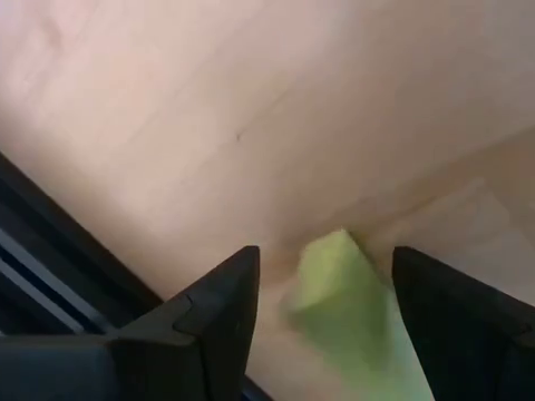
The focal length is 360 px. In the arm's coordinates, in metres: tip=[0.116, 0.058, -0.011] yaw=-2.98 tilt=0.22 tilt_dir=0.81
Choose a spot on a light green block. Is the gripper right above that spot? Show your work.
Light green block: at (343, 306)
Where the gripper would land: (324, 264)
Error right in the picture ≈ 0.007 m
Error up in the picture ≈ -0.016 m
Picture right, in the arm's axes = (cos(yaw), sin(yaw)) = (cos(-2.98), sin(-2.98)) = (-0.987, -0.161)
Picture up, in the arm's axes = (-sin(yaw), cos(yaw)) = (0.161, -0.987)
Move = error right * picture right + error up * picture up = 0.007 * (-0.987, -0.161) + (-0.016) * (0.161, -0.987) = (-0.009, 0.015) m
Target = tip + move = (0.116, 0.058) + (-0.009, 0.015) = (0.107, 0.073) m
Length of the move = sqrt((-0.009)^2 + 0.015^2) = 0.017 m
Lined up (within 0.02 m)? 0.017 < 0.02, so yes
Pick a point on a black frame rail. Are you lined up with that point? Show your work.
Black frame rail: at (21, 223)
Where the gripper would land: (324, 264)
Error right in the picture ≈ -0.102 m
Error up in the picture ≈ 0.006 m
Picture right, in the arm's axes = (cos(yaw), sin(yaw)) = (cos(-2.98), sin(-2.98)) = (-0.987, -0.161)
Picture up, in the arm's axes = (-sin(yaw), cos(yaw)) = (0.161, -0.987)
Move = error right * picture right + error up * picture up = -0.102 * (-0.987, -0.161) + 0.006 * (0.161, -0.987) = (0.102, 0.010) m
Target = tip + move = (0.116, 0.058) + (0.102, 0.010) = (0.218, 0.068) m
Length of the move = sqrt(0.102^2 + 0.010^2) = 0.102 m
Lined up (within 0.02 m)? 0.102 >= 0.02, so no
